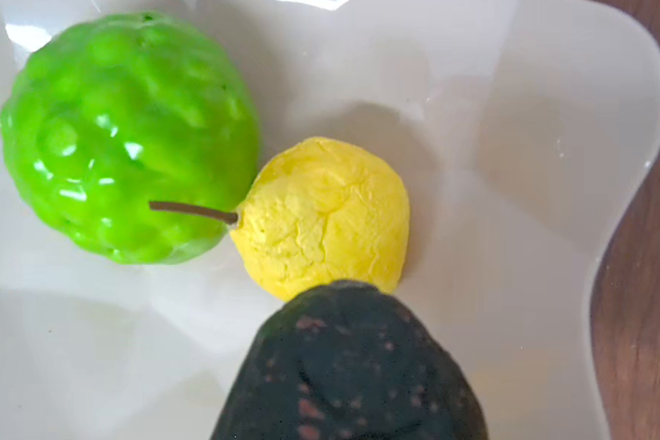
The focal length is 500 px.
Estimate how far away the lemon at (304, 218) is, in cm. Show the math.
Actual size ≈ 5.0 cm
Edge pixels: (237, 223), (409, 211)
Apparent size = √((409 - 237)² + (223 - 211)²) = 172 px
Depth = focal length · actual size / apparent size = 500 · 5.0 / 172 = 14.5 cm
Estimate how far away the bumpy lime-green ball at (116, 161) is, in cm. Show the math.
Actual size ≈ 6.6 cm
Edge pixels: (73, 241), (191, 27)
Apparent size = √((191 - 73)² + (241 - 27)²) = 244 px
Depth = focal length · actual size / apparent size = 500 · 6.6 / 244 = 13.5 cm
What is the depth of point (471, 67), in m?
0.150
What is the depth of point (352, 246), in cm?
14.0
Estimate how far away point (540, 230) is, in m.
0.140
